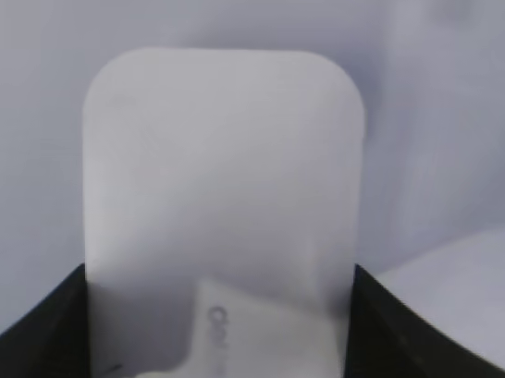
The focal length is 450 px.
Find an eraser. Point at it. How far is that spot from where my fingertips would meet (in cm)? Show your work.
Where the fingertips would meet: pixel (216, 289), depth ≈ 12.1 cm
Eraser: pixel (219, 194), depth ≈ 10.0 cm
Forward = object depth − fingertip depth = 10.0 − 12.1 = -2.1 cm
Right of the fingertips ≈ 0.1 cm
Down from the fingertips ≈ -2.5 cm
Straight-line distance = √(forward² + right² + down²) = √((-2.1)² + 0.1² + (-2.5)²) = 3.3 cm
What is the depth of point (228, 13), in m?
0.12
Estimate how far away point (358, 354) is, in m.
0.10
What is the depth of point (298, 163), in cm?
9.9
